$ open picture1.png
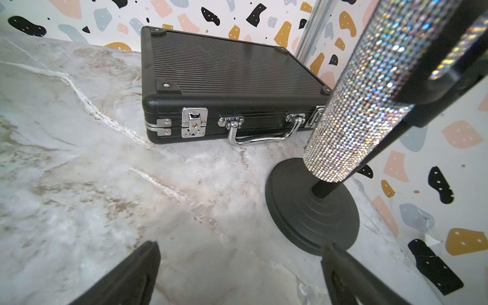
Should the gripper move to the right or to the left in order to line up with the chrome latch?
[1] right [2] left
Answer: [2] left
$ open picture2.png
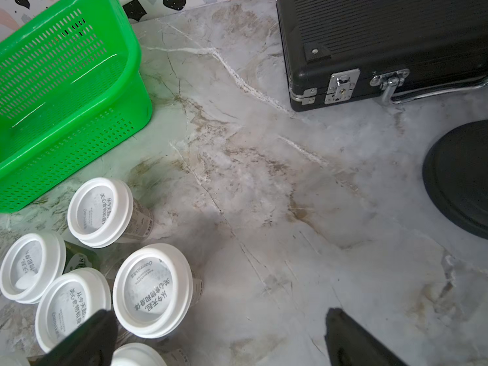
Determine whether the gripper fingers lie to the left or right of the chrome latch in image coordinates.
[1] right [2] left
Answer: [2] left
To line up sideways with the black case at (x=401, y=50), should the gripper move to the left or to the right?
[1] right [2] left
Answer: [1] right
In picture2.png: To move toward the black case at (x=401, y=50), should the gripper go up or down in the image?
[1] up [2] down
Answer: [1] up
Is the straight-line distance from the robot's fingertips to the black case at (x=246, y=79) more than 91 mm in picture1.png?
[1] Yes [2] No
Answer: [1] Yes
